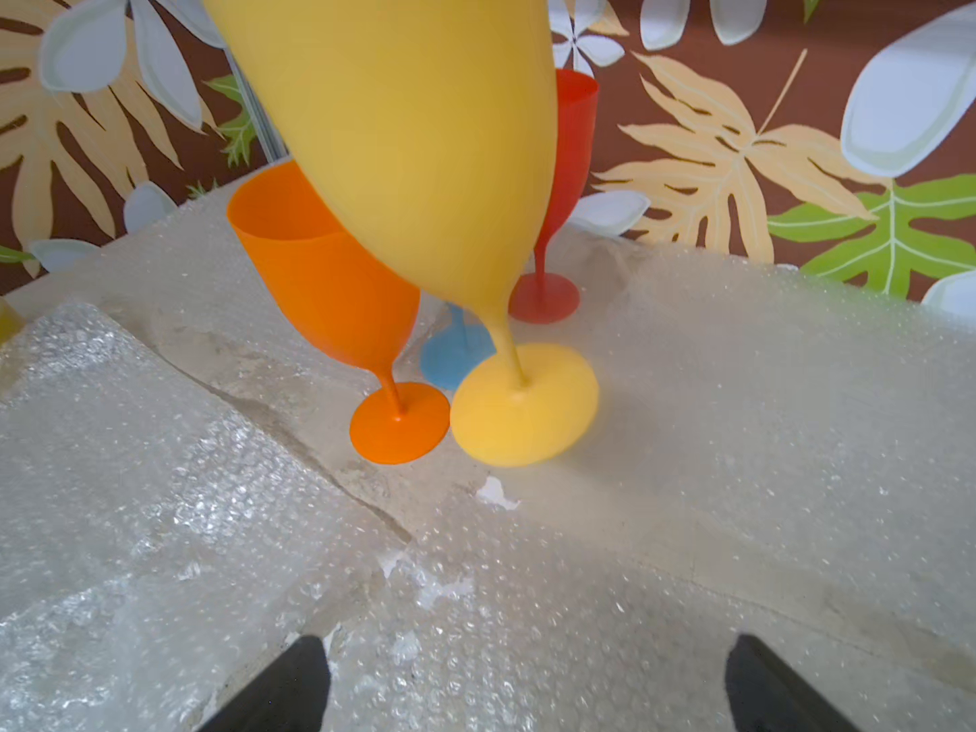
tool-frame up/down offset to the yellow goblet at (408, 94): up: 0.10 m
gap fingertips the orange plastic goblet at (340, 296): 0.18 m
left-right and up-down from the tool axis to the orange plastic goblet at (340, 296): left: 0.09 m; up: 0.03 m
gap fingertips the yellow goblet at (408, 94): 0.12 m
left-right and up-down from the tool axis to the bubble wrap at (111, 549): left: 0.26 m; down: 0.11 m
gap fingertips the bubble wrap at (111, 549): 0.32 m
